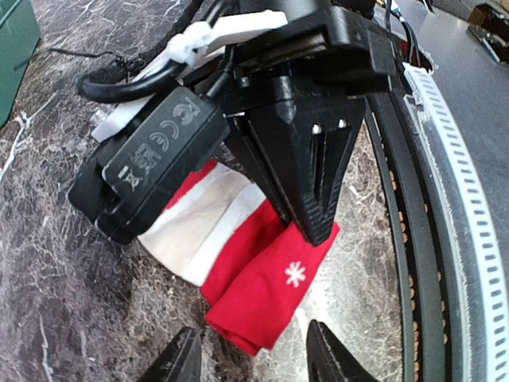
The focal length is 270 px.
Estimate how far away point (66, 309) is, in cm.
13.9
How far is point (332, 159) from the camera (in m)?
0.14
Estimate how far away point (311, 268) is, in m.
0.13
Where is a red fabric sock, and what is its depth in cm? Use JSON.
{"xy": [251, 314], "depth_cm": 12.1}
